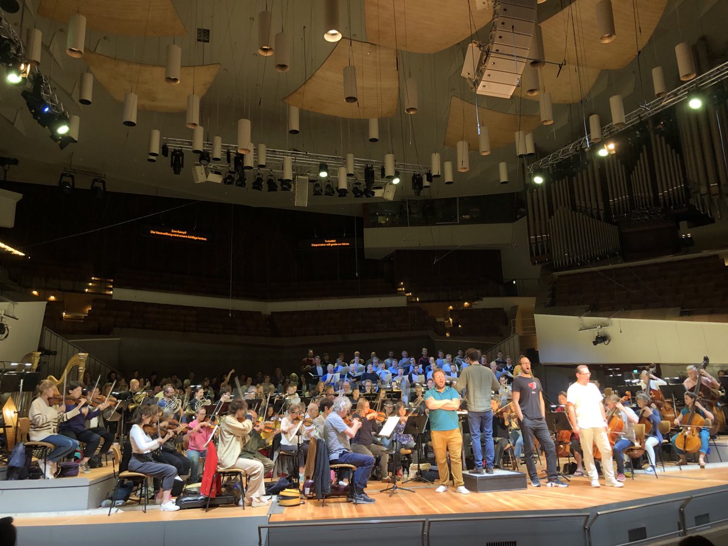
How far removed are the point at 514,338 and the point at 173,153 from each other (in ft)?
37.4

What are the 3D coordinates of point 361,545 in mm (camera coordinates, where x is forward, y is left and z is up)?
(4152, 17, -2123)

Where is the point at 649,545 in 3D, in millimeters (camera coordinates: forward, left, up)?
(4039, -2161, -2060)

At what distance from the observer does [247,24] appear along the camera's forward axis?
10711mm

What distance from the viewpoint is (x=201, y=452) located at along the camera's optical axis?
6973 millimetres

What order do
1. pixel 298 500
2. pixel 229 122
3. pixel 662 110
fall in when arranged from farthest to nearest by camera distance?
pixel 229 122
pixel 662 110
pixel 298 500

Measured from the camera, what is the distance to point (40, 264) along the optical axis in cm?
1659

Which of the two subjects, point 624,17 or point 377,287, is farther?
point 377,287

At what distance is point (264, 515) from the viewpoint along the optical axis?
5.32 metres

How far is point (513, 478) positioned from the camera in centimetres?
602

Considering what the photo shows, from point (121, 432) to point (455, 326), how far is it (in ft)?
41.1

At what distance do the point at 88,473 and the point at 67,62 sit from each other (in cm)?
877

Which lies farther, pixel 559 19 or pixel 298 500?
pixel 559 19

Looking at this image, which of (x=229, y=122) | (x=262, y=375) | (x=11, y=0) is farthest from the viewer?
(x=262, y=375)

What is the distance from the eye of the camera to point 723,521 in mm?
4516

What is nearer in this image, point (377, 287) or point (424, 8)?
point (424, 8)

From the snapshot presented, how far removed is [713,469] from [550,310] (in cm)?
837

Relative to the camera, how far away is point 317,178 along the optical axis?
16062 mm

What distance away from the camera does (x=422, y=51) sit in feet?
32.6

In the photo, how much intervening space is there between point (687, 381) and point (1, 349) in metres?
13.7

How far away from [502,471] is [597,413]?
1306 mm

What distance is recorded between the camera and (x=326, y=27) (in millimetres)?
6711

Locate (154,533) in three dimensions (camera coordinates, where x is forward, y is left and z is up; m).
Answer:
(5.23, 2.06, -2.56)
